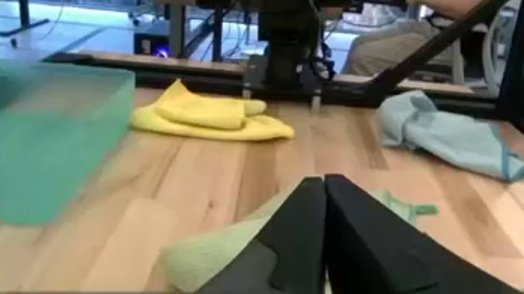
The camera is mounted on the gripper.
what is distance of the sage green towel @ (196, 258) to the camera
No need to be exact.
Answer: ~36 centimetres
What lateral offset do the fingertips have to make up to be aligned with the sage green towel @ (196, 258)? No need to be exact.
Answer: 7 centimetres to the left
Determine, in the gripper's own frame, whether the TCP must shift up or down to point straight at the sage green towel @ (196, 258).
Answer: down
